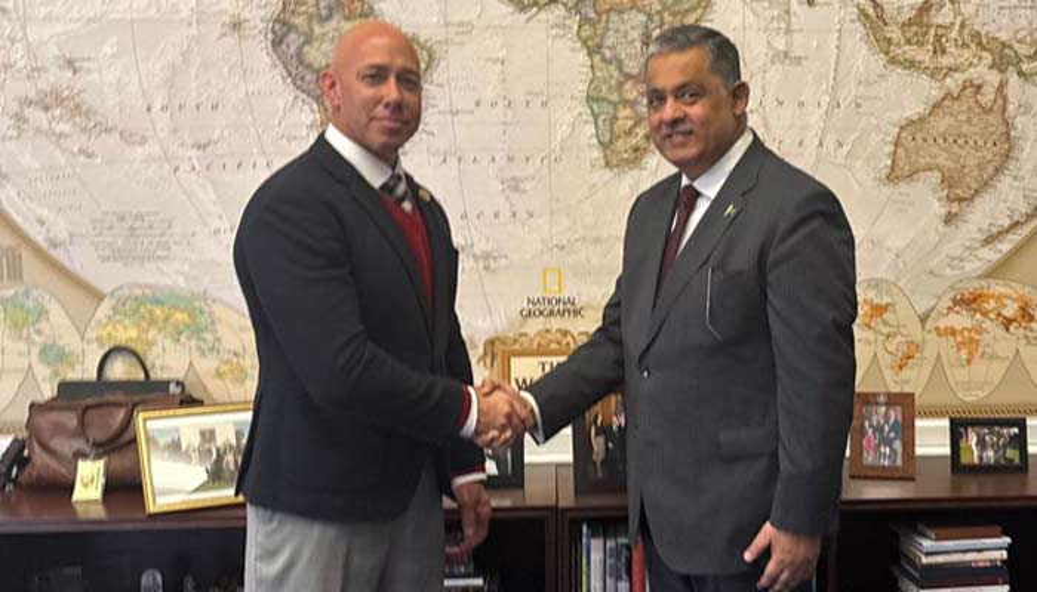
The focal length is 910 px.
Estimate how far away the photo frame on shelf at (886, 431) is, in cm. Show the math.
Edge pixels: (882, 392), (882, 479)
Real span ≈ 22.3 cm
Span in the image = 479 − 392 = 87 px
Distance = focal length × real span ÷ span in the image = 910 × 22.3 ÷ 87 = 233.3 cm
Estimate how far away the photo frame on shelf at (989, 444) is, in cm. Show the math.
Edge pixels: (950, 444), (1027, 444)
Real span ≈ 20.3 cm
Span in the image = 1027 − 950 = 77 px
Distance = focal length × real span ÷ span in the image = 910 × 20.3 ÷ 77 = 239.9 cm
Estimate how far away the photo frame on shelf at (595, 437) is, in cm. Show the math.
Edge pixels: (609, 395), (612, 494)
Real span ≈ 23.8 cm
Span in the image = √((612 − 609)² + (494 − 395)²) = 99 px
Distance = focal length × real span ÷ span in the image = 910 × 23.8 ÷ 99 = 218.8 cm
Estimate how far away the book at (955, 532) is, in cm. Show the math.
Edge pixels: (919, 532), (1003, 533)
Real span ≈ 20.5 cm
Span in the image = √((1003 − 919)² + (533 − 532)²) = 84 px
Distance = focal length × real span ÷ span in the image = 910 × 20.5 ÷ 84 = 222.1 cm
